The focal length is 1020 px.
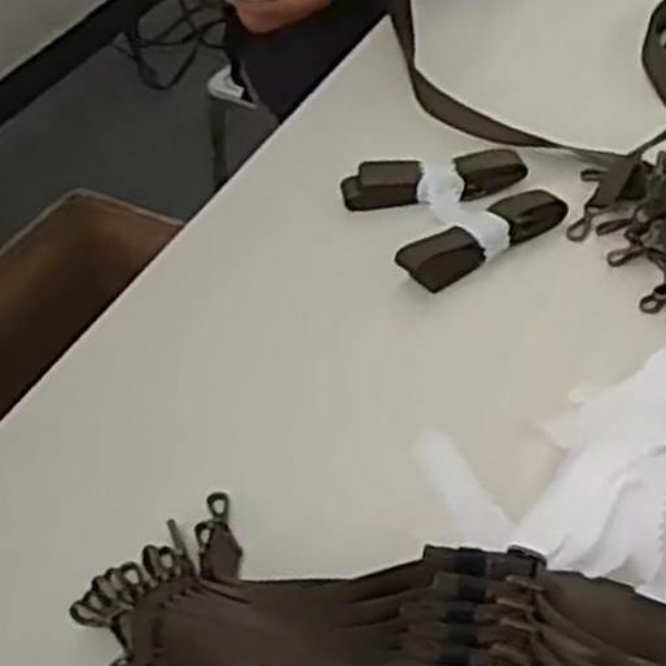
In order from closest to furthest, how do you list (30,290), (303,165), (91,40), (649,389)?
(649,389)
(303,165)
(30,290)
(91,40)

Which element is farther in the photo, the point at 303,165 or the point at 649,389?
the point at 303,165

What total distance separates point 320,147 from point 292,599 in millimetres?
617

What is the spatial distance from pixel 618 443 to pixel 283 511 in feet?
0.945

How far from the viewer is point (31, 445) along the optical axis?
0.883 m

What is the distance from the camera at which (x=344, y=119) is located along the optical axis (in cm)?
123.6

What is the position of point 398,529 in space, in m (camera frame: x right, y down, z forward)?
(0.053, 0.159, 0.822)

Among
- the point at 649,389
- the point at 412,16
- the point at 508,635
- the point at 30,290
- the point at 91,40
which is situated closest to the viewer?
the point at 508,635

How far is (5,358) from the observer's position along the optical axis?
1.261m

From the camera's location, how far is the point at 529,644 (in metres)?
0.693

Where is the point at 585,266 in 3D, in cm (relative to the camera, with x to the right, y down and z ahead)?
(25.6, -6.8, 104.4)

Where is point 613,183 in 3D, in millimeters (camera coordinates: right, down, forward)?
(301, -160, 1106)

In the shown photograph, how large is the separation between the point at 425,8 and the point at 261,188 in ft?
1.482

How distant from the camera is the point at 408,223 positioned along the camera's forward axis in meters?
1.087

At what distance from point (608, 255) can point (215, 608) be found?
0.557 meters

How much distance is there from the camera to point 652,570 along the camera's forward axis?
0.756 meters

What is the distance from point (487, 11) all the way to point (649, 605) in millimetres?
900

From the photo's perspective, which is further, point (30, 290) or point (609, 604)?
point (30, 290)

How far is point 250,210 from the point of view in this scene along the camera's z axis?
109.7 centimetres

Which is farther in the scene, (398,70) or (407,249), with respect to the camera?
(398,70)

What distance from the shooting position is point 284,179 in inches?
44.69

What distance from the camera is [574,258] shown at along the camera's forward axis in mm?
1050

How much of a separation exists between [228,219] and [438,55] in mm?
414
